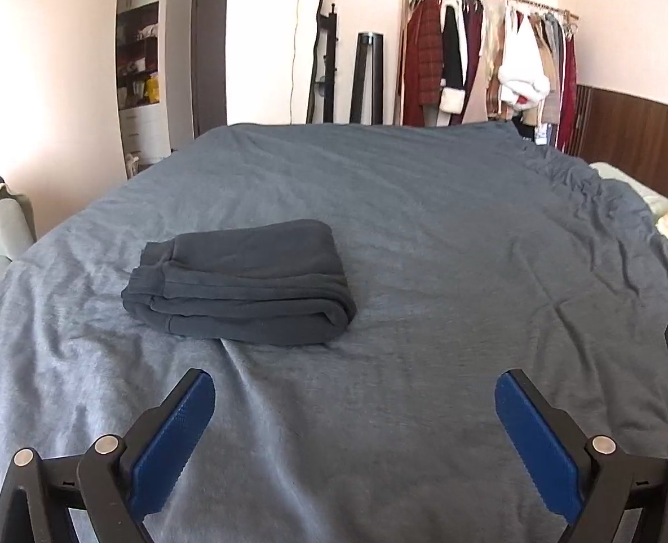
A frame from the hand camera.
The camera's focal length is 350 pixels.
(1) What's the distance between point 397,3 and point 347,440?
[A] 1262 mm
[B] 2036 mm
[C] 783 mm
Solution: B
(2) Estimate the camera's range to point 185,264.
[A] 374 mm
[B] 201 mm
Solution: A
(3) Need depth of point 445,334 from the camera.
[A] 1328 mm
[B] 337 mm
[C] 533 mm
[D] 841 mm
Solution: B
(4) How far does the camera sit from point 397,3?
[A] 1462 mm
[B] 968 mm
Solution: A
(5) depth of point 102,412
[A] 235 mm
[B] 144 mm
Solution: A
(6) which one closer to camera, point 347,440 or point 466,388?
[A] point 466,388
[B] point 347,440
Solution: B
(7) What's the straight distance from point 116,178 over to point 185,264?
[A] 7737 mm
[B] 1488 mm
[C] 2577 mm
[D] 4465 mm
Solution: C
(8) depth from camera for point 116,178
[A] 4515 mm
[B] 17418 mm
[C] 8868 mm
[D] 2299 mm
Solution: D
